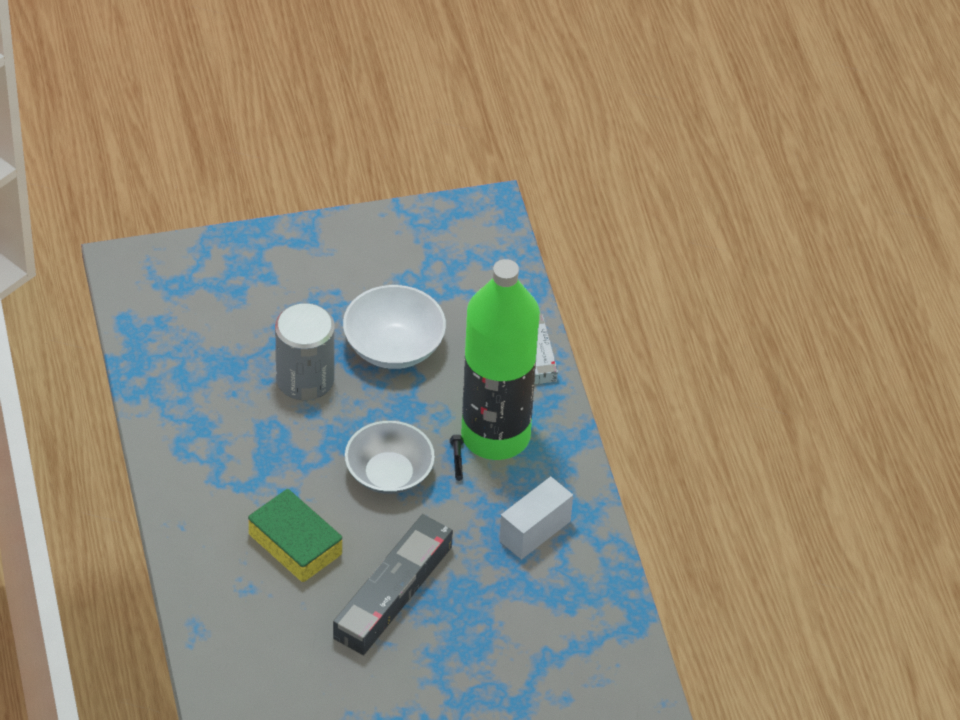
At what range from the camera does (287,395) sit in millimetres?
4171

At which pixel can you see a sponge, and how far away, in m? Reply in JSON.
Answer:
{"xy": [295, 535], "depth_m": 3.990}

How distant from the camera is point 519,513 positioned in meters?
4.003

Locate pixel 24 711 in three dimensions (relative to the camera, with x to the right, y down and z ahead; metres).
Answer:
(-0.655, 0.505, 4.733)

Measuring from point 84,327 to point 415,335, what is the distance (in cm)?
110.1

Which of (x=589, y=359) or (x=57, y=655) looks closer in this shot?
(x=57, y=655)

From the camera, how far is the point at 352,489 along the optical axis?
4.084m

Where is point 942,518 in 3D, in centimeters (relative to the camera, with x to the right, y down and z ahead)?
(70.4, 24.1, 501.7)

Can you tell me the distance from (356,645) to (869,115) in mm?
1982

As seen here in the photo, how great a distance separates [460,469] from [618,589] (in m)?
0.258

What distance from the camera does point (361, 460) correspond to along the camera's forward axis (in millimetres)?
4102

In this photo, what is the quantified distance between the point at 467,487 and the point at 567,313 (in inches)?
47.10

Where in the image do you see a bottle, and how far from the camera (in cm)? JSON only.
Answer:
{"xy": [500, 366], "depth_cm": 398.3}

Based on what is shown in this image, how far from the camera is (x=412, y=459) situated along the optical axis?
4.110m

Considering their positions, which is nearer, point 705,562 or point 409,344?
point 409,344

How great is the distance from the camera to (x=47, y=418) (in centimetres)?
508.1

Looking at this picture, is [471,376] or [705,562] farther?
[705,562]

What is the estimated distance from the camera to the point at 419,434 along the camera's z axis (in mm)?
4103

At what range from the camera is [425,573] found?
398.7 cm
